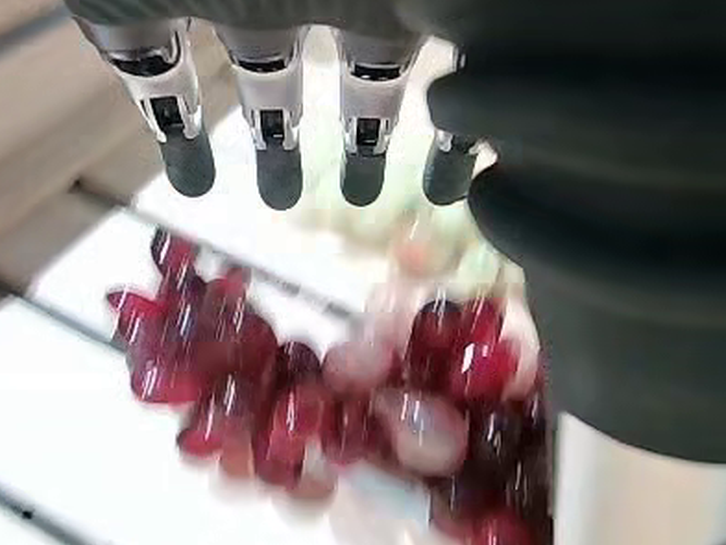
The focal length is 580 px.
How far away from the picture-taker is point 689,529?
0.076 metres

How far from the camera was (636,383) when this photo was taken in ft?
0.228

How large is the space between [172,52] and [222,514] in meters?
0.159

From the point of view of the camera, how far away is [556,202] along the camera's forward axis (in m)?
0.065

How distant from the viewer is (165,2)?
0.083 metres

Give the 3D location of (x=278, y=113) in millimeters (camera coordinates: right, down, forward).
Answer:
(-22, -40, 150)

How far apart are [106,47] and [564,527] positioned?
11.0 cm

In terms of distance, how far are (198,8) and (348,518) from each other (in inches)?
7.23

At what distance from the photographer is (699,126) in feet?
0.174

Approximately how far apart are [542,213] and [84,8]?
0.235 feet

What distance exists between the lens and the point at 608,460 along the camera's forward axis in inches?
3.04

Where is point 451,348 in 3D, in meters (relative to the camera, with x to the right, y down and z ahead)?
(0.032, 0.028, 0.213)

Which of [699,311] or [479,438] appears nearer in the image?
[699,311]

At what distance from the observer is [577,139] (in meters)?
0.058

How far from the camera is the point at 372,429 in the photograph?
19.7cm

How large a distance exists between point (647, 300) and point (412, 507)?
18.0 cm

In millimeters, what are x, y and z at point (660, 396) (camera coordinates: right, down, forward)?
(34, 15, 69)

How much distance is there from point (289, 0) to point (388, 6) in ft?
0.043

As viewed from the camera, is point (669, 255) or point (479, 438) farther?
point (479, 438)

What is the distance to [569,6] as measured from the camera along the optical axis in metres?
0.053
